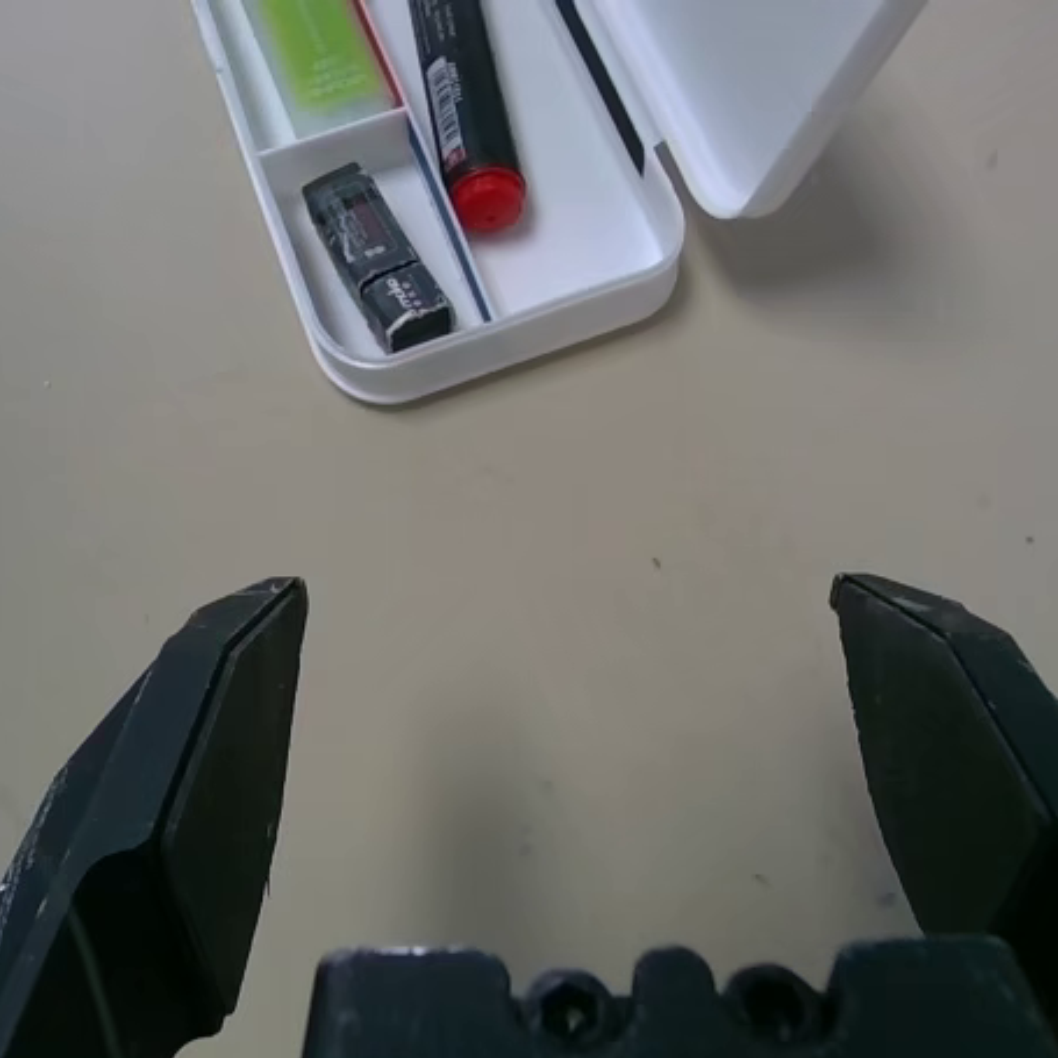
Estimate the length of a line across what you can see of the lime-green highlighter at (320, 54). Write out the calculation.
True size ≈ 2.4 cm
Opposite edges: (273, 71), (368, 39)
Apparent size = √((368 − 273)² + (71 − 39)²) = 100 px
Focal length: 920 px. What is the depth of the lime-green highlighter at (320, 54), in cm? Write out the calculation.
Depth = focal length × true size / apparent size = 920 × 2.4 / 100 = 22.1 cm
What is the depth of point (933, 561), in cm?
19.3
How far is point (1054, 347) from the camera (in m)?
0.206
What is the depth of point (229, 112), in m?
0.228
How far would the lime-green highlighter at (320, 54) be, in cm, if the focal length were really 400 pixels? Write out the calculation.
Depth = focal length × true size / apparent size = 400 × 2.4 / 100 = 9.6 cm
